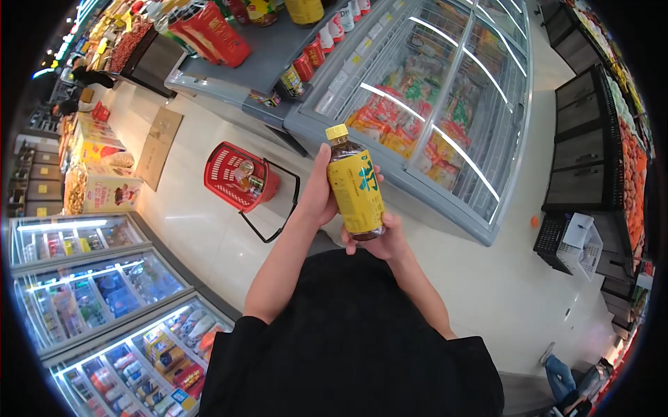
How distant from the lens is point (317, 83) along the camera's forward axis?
57.5 centimetres

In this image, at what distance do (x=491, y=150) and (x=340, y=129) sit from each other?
78.4cm

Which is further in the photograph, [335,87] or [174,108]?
[174,108]

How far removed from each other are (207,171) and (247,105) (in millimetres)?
784

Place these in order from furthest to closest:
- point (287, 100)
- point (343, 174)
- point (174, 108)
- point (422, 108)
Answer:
point (174, 108) > point (422, 108) > point (287, 100) > point (343, 174)

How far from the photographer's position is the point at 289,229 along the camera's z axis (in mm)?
324

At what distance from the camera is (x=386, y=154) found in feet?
1.892

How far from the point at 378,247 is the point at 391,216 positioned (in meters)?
0.100

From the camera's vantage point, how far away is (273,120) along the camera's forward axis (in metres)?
0.606

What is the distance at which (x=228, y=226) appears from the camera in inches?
63.74

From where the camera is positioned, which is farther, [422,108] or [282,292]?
[422,108]

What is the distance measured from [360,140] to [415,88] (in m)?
0.847

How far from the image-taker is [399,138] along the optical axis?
0.961m

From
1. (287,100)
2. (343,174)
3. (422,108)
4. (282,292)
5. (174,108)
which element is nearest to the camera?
(343,174)

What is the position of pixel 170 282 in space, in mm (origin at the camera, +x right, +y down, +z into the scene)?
(-1449, 627, 1421)

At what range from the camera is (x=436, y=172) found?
971mm

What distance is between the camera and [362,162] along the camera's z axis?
0.916 ft

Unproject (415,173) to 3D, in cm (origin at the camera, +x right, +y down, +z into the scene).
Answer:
(23.2, -10.9, 56.8)

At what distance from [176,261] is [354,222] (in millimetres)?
2011

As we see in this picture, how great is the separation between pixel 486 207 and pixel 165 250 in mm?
2409

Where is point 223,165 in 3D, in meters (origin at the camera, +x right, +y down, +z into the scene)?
(-0.749, -0.318, 1.306)

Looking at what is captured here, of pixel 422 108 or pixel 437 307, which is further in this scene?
pixel 422 108

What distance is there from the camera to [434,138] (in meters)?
1.021
